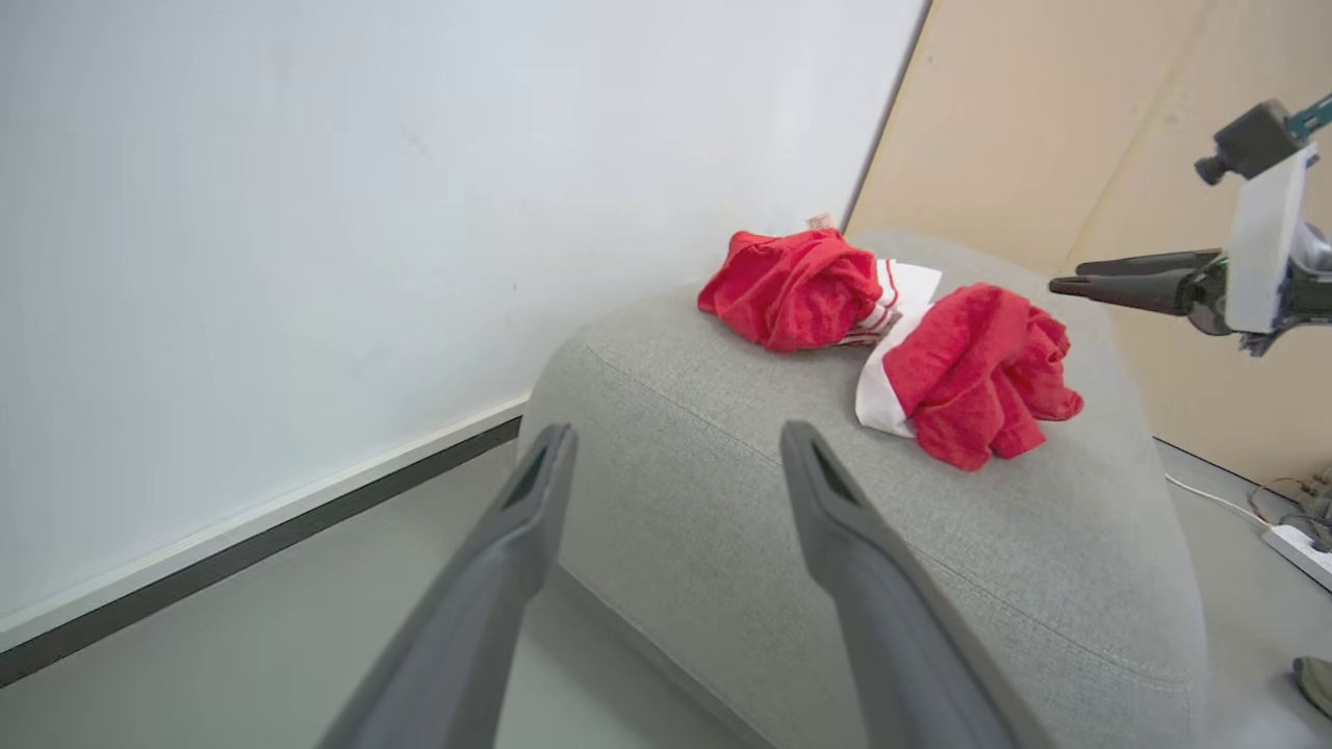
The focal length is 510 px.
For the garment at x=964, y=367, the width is 15.4 centimeters.
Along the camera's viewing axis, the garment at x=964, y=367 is 35.3 centimeters out.
